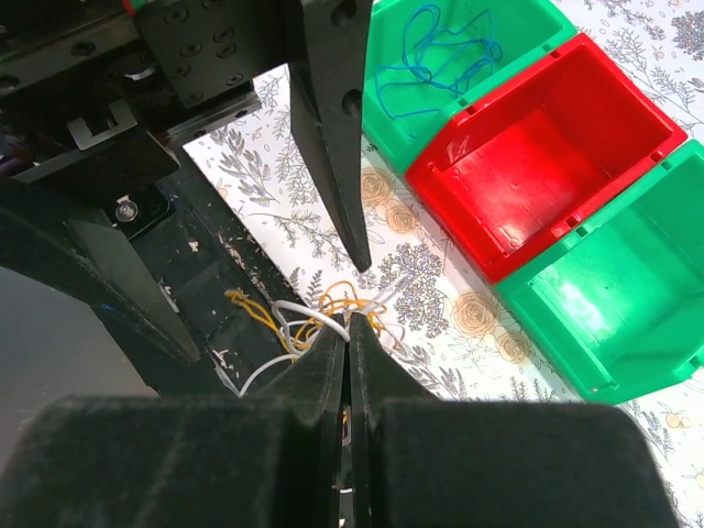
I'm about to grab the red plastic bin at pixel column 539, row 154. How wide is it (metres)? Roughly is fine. 0.12 metres
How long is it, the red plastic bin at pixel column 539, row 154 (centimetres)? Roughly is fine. 18 centimetres
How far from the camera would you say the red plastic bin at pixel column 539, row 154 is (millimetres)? 407 millimetres
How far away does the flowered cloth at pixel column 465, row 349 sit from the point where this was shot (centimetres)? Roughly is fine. 36 centimetres
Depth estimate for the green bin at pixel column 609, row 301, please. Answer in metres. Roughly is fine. 0.37 metres
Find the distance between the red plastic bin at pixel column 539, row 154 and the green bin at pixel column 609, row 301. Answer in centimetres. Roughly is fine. 15 centimetres
